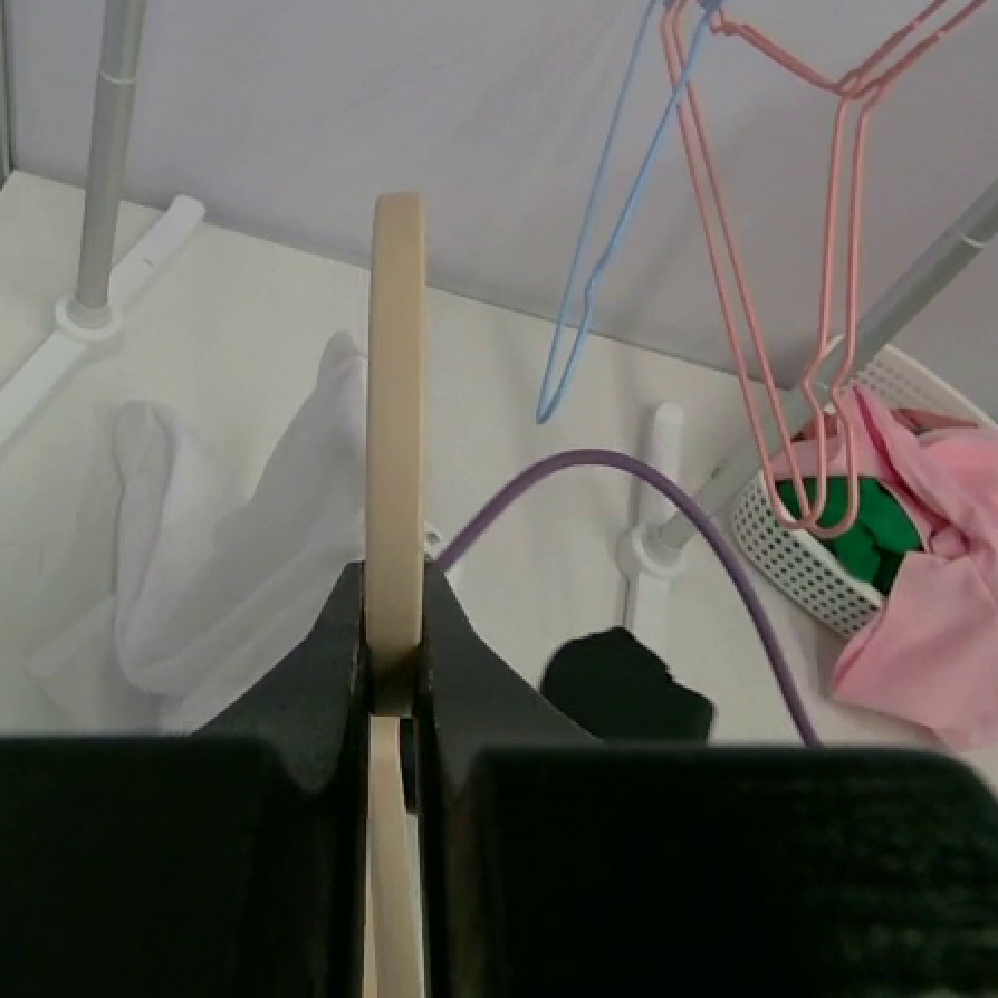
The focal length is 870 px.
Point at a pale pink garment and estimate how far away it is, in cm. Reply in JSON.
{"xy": [956, 653], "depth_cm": 69.7}
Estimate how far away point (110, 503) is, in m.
0.659
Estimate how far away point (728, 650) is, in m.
0.750
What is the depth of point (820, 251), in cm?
86.3
